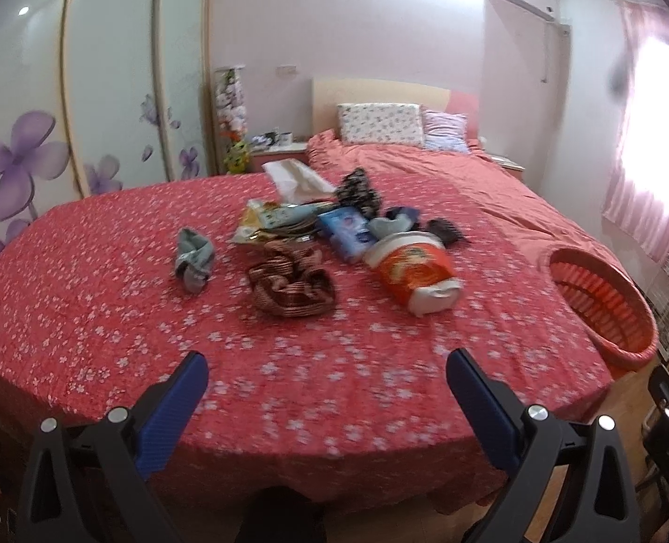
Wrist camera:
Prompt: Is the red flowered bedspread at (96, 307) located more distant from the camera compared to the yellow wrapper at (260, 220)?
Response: Nope

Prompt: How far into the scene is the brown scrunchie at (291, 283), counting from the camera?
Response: About 264 mm

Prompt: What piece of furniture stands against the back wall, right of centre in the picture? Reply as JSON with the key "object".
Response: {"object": "bed"}

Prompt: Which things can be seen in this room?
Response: There is a cloth-covered table with scrunchies, a paper cup, packets and other small items on it, plus a bed with pillows, a wardrobe, a bedside cabinet, a basket, a curtain and two gripper fingers.

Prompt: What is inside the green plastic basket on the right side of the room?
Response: The basket on the right is orange-red rather than green, and it looks empty.

